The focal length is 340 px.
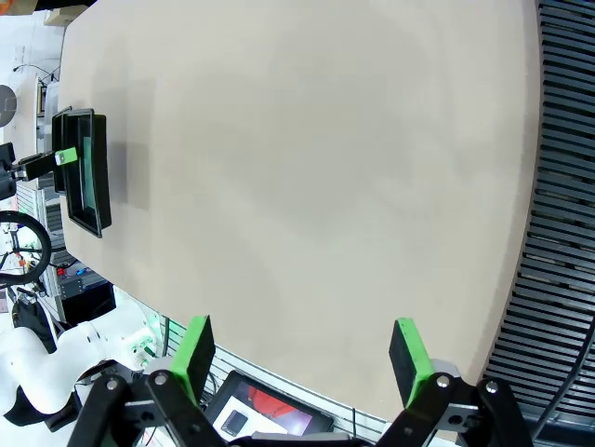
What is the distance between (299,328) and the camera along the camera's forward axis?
0.359m

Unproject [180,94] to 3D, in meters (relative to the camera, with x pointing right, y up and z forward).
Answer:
(-0.150, 0.178, 0.386)

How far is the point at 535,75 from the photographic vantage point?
0.187 m

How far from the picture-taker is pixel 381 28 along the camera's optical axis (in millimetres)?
243

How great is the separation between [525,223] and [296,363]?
288 mm

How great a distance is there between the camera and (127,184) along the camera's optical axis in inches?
19.39

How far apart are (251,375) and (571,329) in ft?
1.921

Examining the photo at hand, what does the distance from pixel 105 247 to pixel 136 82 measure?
330 millimetres

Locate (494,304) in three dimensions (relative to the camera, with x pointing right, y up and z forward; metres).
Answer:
(0.166, -0.060, 0.243)

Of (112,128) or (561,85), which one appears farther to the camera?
(112,128)

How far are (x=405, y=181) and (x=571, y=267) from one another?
0.155 meters

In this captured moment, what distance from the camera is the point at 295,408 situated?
57.0cm

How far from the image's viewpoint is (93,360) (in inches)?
26.52

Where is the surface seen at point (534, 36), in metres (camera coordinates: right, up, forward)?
(0.184, 0.152, 0.178)

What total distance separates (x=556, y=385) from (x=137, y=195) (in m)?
0.583

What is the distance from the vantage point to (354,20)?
0.254 meters

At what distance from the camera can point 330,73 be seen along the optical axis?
279mm

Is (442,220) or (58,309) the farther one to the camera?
(58,309)

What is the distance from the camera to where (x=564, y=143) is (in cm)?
17.3

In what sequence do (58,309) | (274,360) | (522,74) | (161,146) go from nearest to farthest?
(522,74) < (274,360) < (161,146) < (58,309)

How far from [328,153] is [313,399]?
459 millimetres

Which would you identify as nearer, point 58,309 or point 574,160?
point 574,160

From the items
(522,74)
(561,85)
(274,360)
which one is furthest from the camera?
(274,360)
